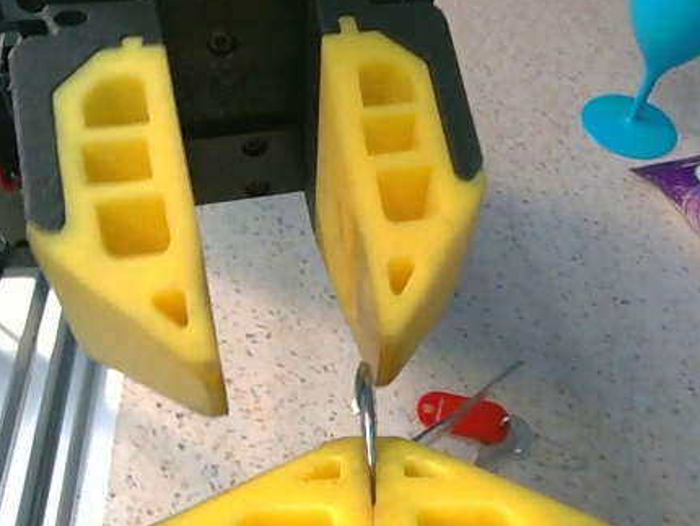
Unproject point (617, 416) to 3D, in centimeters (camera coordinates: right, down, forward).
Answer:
(14.5, 8.3, 34.4)

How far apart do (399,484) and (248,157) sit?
0.10m

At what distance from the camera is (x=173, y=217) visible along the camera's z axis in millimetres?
103

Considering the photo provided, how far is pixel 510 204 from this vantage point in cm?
43.4

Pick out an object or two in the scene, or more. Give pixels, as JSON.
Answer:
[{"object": "key", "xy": [458, 412]}]

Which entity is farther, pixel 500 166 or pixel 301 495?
pixel 500 166

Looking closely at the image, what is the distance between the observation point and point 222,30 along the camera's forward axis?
0.14 m

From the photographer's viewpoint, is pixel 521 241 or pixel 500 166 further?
pixel 500 166

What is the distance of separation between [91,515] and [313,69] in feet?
0.84

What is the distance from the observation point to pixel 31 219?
0.10 metres

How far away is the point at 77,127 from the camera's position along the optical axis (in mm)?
106

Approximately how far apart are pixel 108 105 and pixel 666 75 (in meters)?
0.54

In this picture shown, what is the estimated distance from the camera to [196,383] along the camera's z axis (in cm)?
9.8

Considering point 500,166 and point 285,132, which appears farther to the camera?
point 500,166

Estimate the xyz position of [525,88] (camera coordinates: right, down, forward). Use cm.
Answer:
(14.4, -14.3, 51.4)

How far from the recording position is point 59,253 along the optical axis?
0.322 feet

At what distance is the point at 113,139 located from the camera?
106mm

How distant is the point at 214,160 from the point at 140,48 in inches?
1.83
